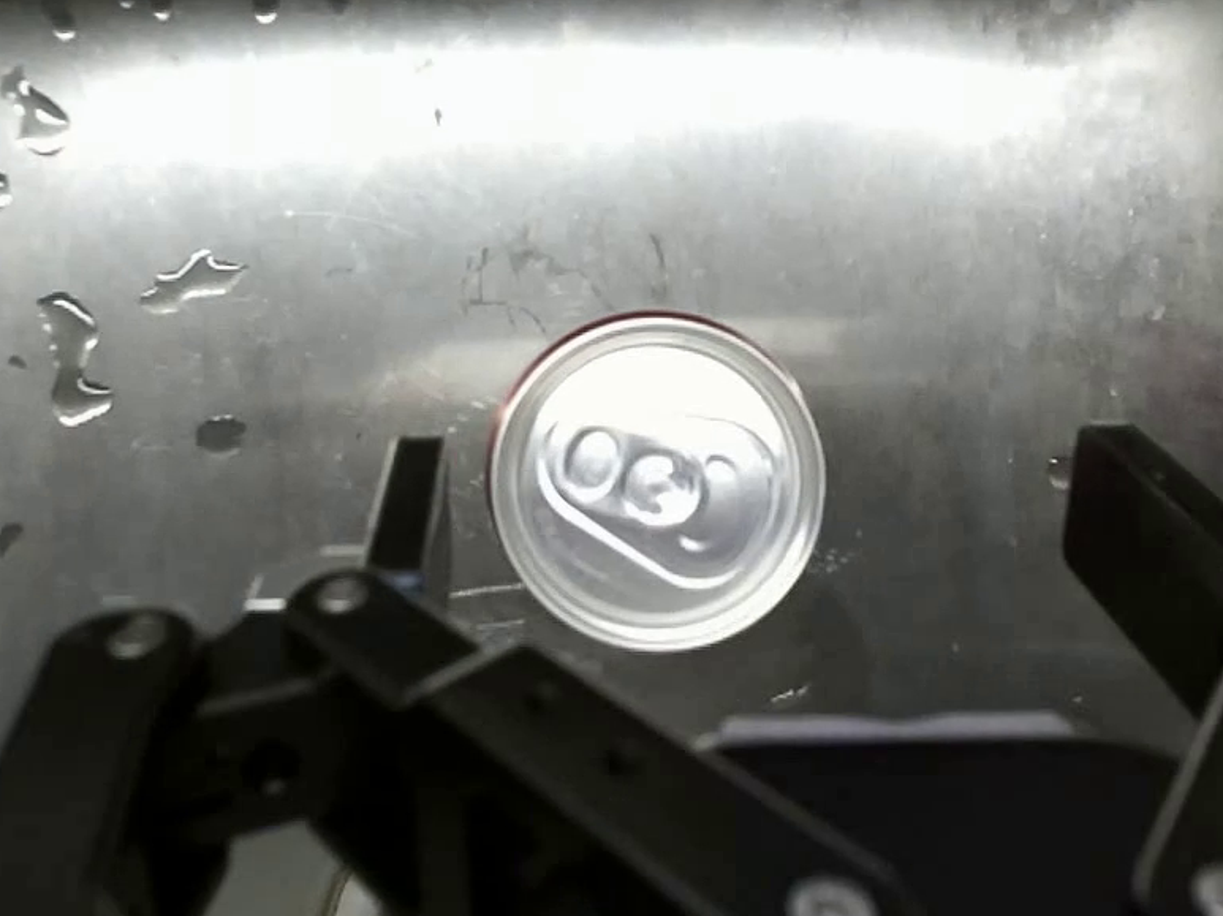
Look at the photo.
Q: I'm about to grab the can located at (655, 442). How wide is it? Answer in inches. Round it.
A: Around 2 inches.
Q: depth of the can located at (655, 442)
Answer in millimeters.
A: Around 186 millimeters.
